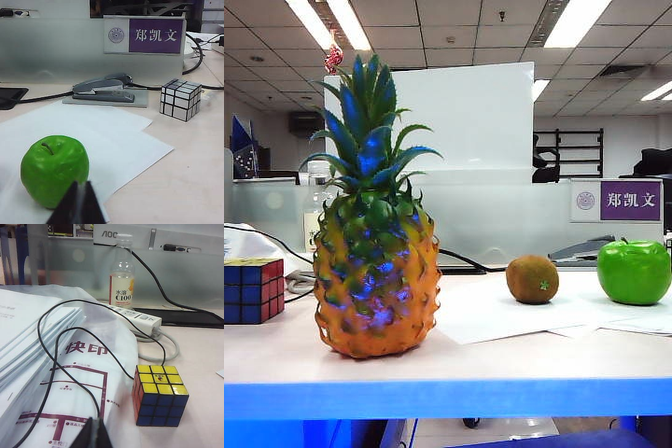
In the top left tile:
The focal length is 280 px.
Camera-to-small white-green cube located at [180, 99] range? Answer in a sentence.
Looking through the camera, the small white-green cube located at [180, 99] is about 517 millimeters away.
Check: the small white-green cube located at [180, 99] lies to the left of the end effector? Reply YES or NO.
NO.
